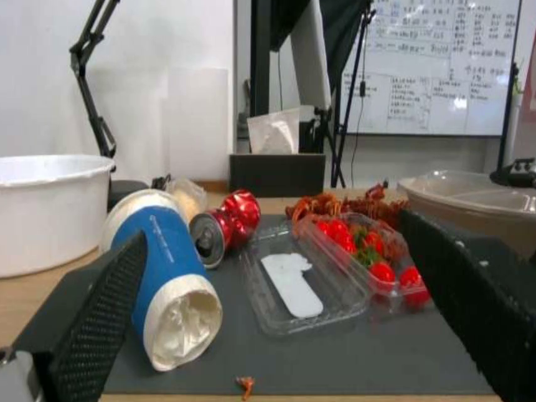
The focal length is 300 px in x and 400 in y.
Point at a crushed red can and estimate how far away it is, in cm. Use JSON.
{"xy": [221, 229], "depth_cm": 36.4}
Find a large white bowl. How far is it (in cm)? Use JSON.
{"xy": [27, 214], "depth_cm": 34.5}
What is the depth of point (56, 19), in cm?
75.9
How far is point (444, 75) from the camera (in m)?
2.486
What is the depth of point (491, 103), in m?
2.548
